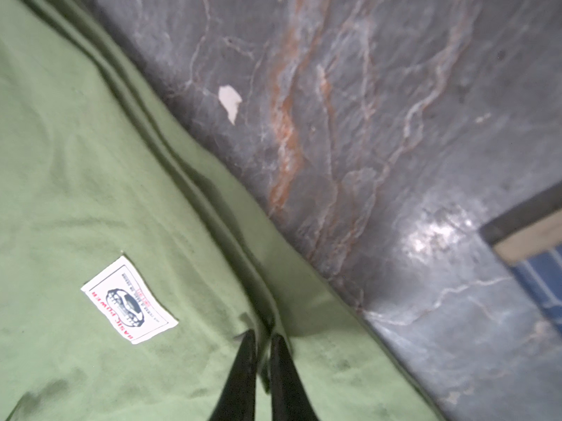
Find the distance between the white label at column 128, row 300 and the camera. Tell me briefly. Answer: I'd say 10.6 centimeters.
Determine whether the surface at column 51, row 76 is positioned at a distance of less than 4 centimeters from the camera. Answer: no
Tell me how far into the scene the surface at column 78, row 26 sits, measured from the camera. Tell me briefly. Answer: Estimated at 7.4 centimeters.
Can you measure the surface at column 138, row 213 to the surface at column 78, row 26? Tell me briefly. Answer: Somewhere around 6.1 centimeters.
Find the depth of the surface at column 68, row 122. Tell me briefly. Answer: Around 8.2 centimeters.
What's the z-distance of the surface at column 2, row 132 from the camera? Tell me briefly. Answer: Somewhere near 9.0 centimeters.
How far is the surface at column 324, row 303 from where the picture was taken? Tell me briefly. Answer: I'd say 9.2 centimeters.
Would you say the surface at column 404, row 341 lies more than 6 centimeters from where the camera is? Answer: yes
